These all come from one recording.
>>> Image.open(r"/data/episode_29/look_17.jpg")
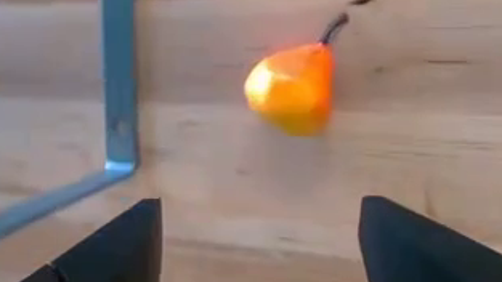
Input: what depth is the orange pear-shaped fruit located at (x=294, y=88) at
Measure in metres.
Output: 0.173 m.
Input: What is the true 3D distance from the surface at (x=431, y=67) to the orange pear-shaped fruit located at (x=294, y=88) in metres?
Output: 0.049 m.
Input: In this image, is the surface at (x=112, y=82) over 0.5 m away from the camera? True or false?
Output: False.
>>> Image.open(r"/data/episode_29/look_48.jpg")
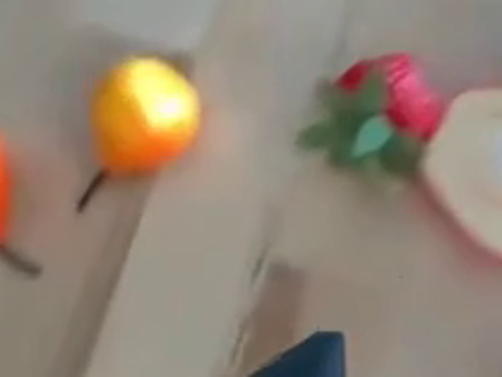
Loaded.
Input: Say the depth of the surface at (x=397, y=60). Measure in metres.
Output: 0.230 m.
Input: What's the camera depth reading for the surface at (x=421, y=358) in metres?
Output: 0.237 m.
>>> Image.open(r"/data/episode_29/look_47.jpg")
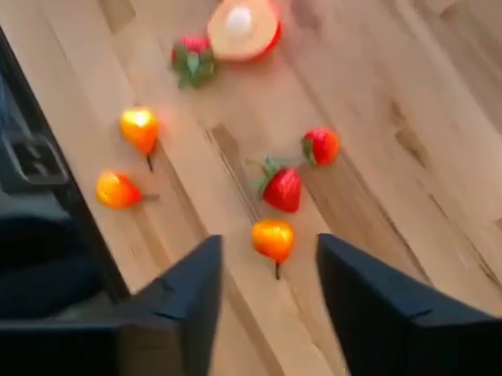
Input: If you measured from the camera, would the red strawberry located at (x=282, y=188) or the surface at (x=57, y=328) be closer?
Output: The surface at (x=57, y=328).
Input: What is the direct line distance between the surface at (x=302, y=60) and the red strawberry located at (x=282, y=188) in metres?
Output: 0.103 m.
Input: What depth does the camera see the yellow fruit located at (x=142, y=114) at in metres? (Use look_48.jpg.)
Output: 0.241 m.
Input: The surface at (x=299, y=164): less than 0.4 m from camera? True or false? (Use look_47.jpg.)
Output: True.
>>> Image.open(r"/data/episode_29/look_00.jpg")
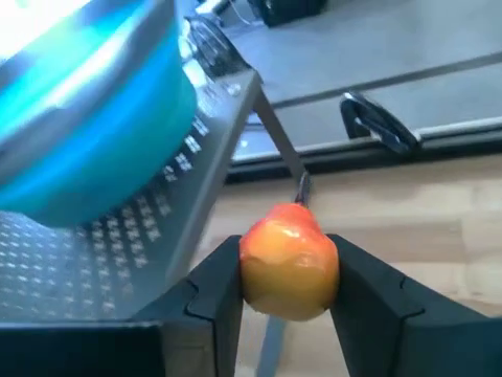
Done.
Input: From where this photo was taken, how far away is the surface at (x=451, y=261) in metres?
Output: 0.232 m.
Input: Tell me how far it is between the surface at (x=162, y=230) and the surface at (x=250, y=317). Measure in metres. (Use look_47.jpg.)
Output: 0.103 m.
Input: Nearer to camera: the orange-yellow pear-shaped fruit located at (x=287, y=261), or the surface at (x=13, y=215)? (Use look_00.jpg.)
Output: The orange-yellow pear-shaped fruit located at (x=287, y=261).
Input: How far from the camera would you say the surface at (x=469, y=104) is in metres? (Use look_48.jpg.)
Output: 0.226 m.
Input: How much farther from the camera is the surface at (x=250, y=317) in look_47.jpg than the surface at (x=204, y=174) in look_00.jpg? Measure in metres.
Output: 0.091 m.
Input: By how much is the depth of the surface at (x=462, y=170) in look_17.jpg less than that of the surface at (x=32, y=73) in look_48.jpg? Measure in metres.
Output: 0.092 m.
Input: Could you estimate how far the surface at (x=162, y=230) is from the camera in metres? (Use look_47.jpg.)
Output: 0.290 m.
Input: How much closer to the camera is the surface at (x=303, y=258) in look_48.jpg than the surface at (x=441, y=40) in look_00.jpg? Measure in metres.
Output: 1.423 m.
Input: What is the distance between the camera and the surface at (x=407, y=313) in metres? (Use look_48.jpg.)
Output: 0.240 m.
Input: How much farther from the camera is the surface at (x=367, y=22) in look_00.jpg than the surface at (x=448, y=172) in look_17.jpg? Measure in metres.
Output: 1.888 m.
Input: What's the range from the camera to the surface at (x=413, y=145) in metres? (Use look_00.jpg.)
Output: 0.293 m.
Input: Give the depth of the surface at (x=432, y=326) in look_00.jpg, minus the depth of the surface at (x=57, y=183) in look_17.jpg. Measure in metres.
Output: -0.180 m.
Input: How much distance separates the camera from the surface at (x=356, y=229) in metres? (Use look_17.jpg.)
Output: 0.197 m.
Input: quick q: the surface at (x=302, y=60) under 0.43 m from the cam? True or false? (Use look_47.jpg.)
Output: True.
